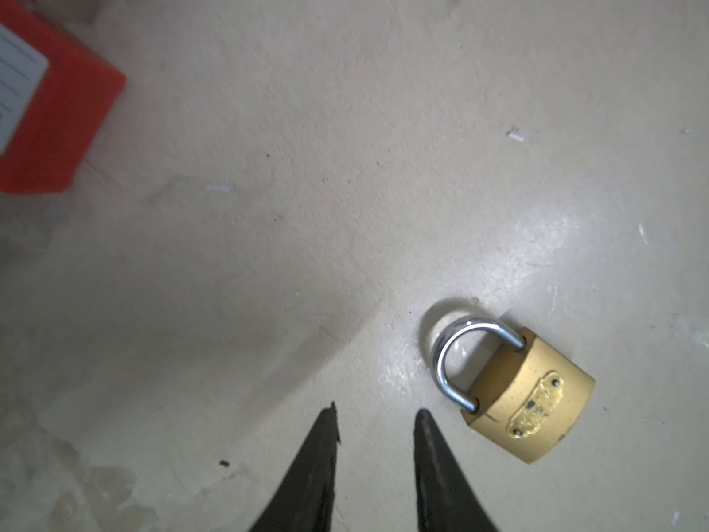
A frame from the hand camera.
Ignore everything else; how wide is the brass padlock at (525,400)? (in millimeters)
47 mm
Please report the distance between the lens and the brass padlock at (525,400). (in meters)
0.127 m
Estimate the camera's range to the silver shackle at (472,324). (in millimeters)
132 mm
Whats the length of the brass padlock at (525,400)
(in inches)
2.8 in
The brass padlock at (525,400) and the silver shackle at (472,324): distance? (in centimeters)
3.7 cm
